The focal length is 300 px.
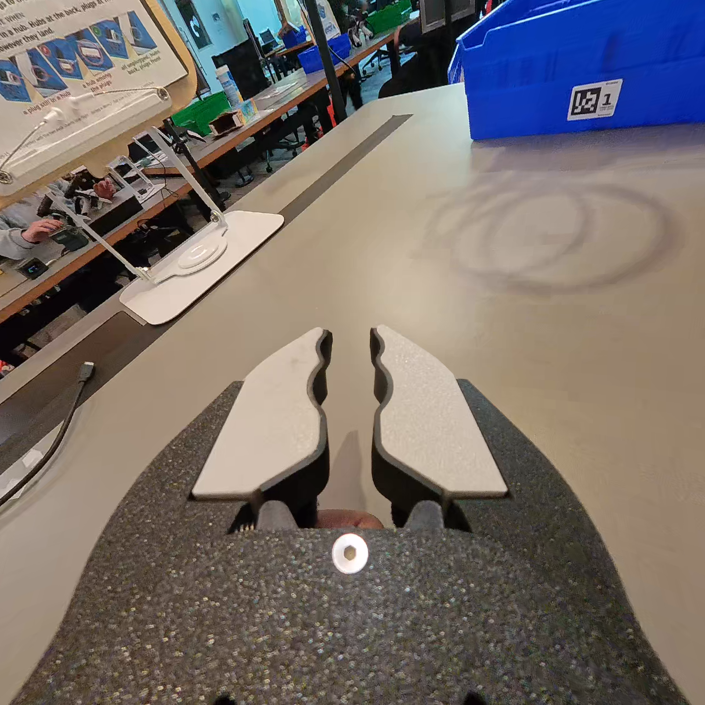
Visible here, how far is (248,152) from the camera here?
5.282 feet

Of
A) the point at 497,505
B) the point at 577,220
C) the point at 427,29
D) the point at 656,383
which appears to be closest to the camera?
the point at 497,505

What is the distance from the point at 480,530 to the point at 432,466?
15 mm

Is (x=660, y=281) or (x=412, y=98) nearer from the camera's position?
(x=660, y=281)

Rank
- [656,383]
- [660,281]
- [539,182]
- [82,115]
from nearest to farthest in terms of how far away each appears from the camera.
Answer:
[656,383] < [660,281] < [539,182] < [82,115]

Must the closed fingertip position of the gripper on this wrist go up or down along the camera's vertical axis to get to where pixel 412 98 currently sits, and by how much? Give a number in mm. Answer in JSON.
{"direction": "up", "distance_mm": 499}

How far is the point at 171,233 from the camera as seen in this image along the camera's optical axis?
1511mm

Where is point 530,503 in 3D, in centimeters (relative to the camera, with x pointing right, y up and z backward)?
(3.7, -3.1, -6.1)

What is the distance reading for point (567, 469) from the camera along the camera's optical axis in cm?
14.4

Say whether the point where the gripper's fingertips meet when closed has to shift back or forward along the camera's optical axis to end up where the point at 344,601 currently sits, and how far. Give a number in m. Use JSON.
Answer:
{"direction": "back", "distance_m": 0.099}

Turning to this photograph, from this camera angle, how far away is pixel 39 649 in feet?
0.545

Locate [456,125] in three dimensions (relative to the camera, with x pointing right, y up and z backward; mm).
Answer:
(156, 341, -444)

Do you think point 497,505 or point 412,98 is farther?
point 412,98

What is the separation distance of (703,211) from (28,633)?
1.696ft

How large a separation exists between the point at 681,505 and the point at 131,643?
7.47 inches

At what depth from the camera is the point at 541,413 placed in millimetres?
163

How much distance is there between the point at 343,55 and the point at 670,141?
245.9 centimetres

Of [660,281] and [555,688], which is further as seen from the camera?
[660,281]

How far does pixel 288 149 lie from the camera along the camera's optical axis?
3754mm

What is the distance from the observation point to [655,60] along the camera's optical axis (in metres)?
0.257

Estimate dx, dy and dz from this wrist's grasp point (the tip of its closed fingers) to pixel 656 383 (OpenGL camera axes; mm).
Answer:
(160, -26, -11)

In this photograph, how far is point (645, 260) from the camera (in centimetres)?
20.2

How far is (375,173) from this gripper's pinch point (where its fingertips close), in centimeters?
37.6

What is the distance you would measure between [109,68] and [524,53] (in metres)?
0.445

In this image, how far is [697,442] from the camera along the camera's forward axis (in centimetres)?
13.5

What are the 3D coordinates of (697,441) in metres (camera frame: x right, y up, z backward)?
(0.158, -0.041, -0.135)

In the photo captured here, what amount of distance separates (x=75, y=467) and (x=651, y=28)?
0.599 meters
